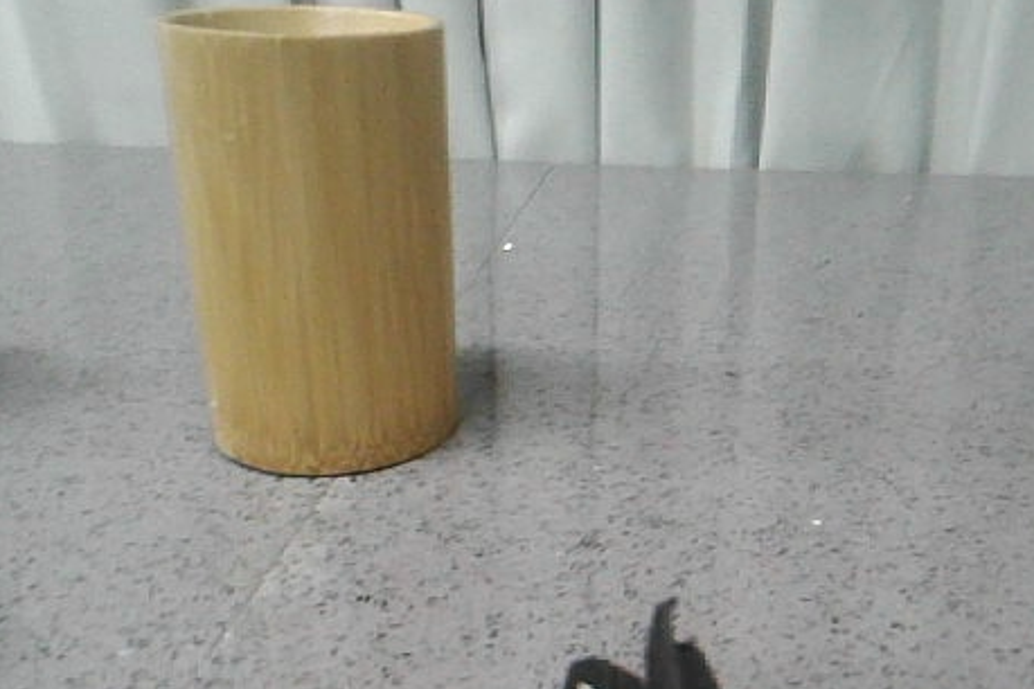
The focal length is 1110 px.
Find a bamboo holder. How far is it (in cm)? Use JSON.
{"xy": [307, 111], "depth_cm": 29.9}
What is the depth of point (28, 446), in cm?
36.4
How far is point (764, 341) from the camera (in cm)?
45.9
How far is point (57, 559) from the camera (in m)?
0.303
